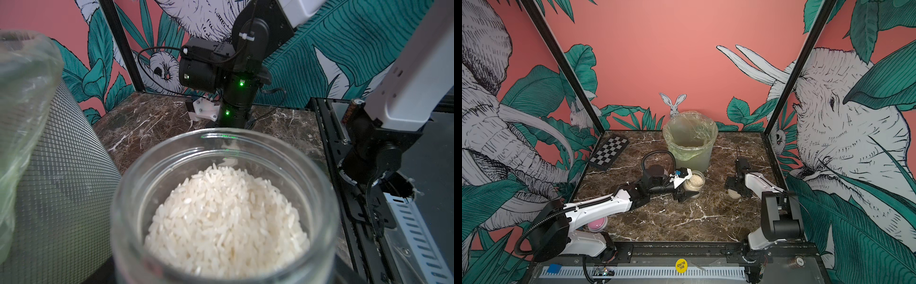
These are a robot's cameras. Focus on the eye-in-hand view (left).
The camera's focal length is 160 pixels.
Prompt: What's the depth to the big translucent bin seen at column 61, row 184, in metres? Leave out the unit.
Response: 0.160

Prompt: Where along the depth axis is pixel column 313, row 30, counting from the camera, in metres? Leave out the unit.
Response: 0.456

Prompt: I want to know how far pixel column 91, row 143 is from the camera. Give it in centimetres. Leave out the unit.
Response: 20.4

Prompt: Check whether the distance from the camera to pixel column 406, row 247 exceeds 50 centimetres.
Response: no

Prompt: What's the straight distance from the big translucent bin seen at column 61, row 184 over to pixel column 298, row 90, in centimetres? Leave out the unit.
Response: 63.3

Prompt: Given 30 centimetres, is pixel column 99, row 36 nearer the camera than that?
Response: no

